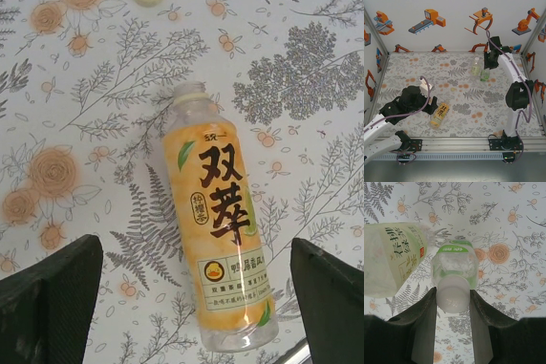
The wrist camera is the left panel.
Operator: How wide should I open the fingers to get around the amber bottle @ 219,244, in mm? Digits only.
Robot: 58
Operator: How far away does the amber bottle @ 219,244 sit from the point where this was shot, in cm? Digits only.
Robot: 27.5
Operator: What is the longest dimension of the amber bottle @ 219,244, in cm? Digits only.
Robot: 19.8
